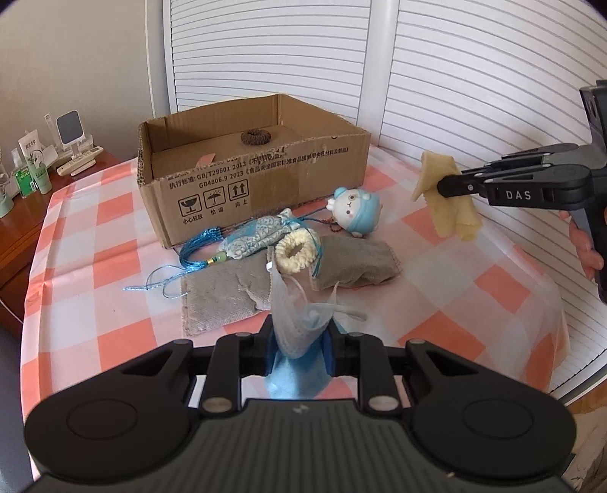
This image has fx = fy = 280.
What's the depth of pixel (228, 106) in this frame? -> around 0.421 metres
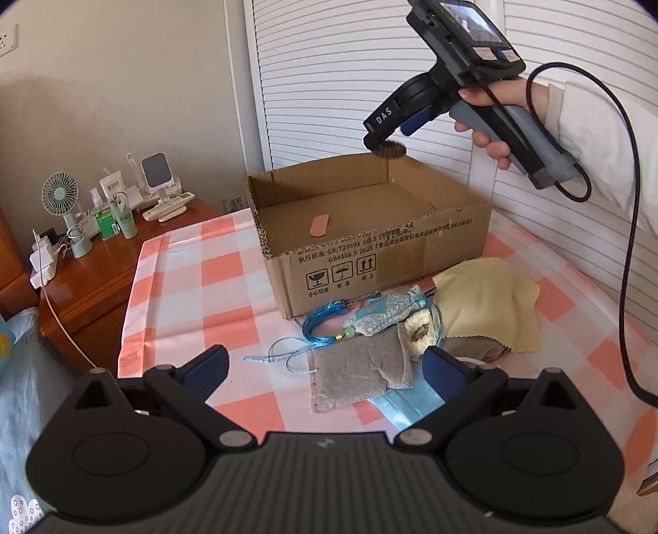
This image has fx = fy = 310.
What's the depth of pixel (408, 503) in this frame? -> around 0.041 metres
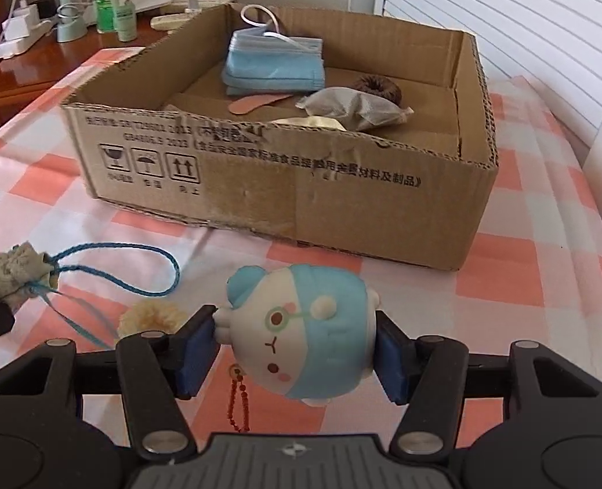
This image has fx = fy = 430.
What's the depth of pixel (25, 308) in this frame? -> around 0.216 metres
